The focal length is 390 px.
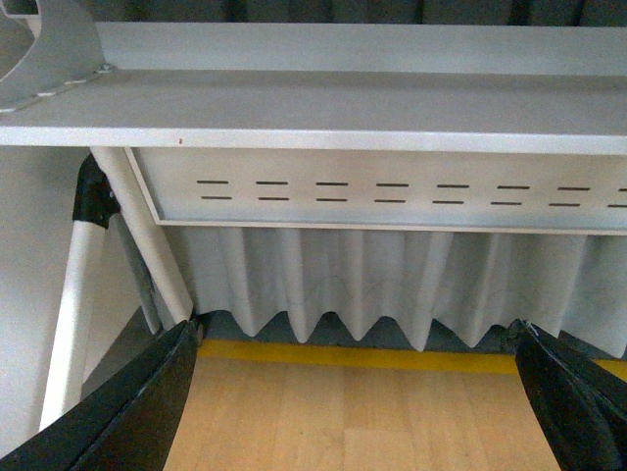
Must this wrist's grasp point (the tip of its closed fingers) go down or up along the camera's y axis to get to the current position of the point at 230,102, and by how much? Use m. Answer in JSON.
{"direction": "up", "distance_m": 0.184}

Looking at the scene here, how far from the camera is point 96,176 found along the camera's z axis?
52.8cm

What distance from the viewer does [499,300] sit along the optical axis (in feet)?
2.432

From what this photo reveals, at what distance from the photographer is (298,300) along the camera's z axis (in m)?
0.744

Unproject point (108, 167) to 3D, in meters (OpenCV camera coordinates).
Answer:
(-0.276, -0.099, 0.523)

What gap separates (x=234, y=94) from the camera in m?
0.473

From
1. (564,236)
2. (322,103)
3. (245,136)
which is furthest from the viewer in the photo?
(564,236)

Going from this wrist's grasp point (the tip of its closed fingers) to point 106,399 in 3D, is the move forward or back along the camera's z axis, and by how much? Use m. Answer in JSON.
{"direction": "back", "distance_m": 0.031}

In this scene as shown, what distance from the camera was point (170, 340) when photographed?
0.088 metres

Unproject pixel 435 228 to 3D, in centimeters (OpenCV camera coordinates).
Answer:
(19.2, -2.0, 61.4)

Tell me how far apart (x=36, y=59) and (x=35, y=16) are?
0.138ft

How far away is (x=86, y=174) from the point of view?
52.3 centimetres

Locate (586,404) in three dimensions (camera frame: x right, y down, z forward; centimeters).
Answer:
(5.2, 3.1, 7.4)

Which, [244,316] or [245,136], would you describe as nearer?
[245,136]

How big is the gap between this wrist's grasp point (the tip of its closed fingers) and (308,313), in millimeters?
689

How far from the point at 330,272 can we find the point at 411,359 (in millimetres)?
260

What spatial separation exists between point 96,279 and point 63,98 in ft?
0.765

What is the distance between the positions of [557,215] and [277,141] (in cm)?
47.1

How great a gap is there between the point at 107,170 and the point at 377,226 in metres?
0.398

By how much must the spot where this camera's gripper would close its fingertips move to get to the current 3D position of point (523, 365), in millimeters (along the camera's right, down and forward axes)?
(42, 9, -8)

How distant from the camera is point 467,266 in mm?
718

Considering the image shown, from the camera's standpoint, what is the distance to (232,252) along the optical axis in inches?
27.31

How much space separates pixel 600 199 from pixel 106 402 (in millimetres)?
695

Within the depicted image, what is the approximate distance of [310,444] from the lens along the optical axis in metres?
0.654

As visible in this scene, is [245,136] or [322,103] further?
[322,103]

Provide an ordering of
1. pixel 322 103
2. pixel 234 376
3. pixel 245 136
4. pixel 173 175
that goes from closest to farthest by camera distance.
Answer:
pixel 245 136
pixel 322 103
pixel 173 175
pixel 234 376

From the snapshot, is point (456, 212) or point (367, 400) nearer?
point (456, 212)
